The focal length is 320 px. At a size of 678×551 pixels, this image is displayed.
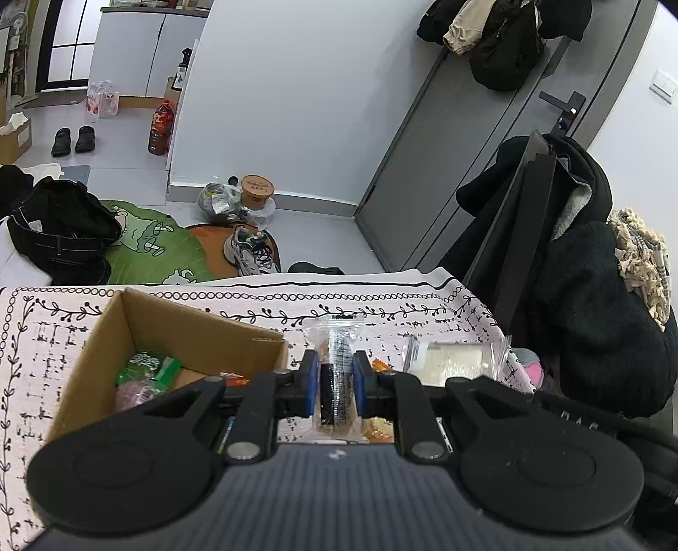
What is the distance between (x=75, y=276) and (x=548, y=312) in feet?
3.61

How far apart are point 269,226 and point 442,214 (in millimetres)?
704

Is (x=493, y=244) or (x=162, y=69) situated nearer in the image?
(x=493, y=244)

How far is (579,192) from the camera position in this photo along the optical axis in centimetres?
44.0

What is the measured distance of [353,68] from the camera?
102.8 centimetres

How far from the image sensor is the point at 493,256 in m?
0.52

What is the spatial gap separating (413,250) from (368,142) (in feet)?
1.74

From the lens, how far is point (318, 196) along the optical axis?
1462 millimetres

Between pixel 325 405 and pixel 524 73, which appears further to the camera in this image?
pixel 524 73

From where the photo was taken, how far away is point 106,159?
45.92 inches

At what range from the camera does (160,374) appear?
9.51 inches

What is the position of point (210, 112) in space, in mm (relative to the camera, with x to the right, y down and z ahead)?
(-471, -638, 998)

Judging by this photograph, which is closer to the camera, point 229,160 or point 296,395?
point 296,395

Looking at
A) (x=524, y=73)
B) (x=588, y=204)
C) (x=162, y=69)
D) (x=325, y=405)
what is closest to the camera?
(x=325, y=405)

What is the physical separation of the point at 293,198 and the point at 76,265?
0.97m

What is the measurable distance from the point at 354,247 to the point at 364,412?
53.71 inches

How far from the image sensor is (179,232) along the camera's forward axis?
103.9 cm

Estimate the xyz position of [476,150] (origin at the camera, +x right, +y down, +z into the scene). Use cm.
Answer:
(50.1, -46.9, 97.2)

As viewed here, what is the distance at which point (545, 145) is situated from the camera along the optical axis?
18.31 inches

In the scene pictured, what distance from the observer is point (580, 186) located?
0.44m

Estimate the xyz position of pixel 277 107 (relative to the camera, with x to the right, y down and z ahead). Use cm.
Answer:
(-22.4, -67.5, 107.1)

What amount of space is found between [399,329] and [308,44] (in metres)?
1.06

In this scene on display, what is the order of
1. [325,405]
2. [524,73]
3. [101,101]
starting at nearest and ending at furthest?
[325,405]
[524,73]
[101,101]
